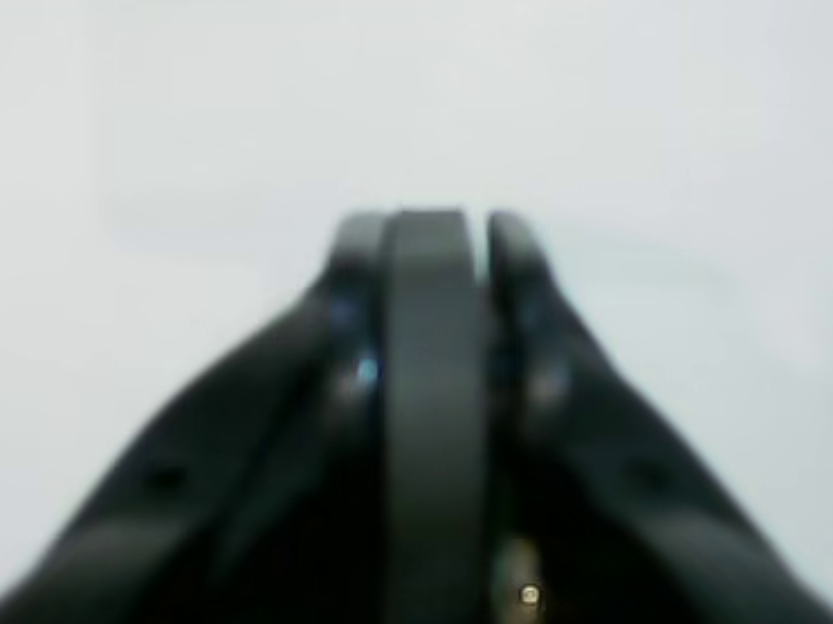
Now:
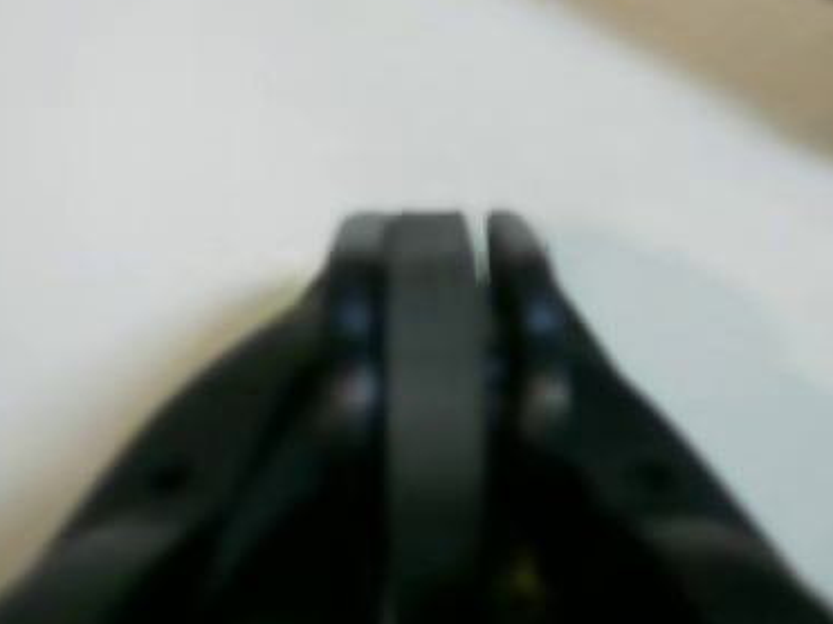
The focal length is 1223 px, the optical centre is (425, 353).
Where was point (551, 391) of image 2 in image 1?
on the gripper
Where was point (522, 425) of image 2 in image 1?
on the gripper
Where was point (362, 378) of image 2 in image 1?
on the gripper
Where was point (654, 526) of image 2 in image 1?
on the gripper
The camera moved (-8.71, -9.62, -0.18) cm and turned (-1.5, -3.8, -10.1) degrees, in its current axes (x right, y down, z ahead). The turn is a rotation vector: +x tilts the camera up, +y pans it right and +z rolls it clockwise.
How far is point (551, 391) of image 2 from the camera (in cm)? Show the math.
In image 1: it moves with the camera, so can't triangulate
Estimated depth ≈ 9.4 cm
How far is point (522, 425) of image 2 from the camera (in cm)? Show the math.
In image 1: it moves with the camera, so can't triangulate
Estimated depth ≈ 9.4 cm
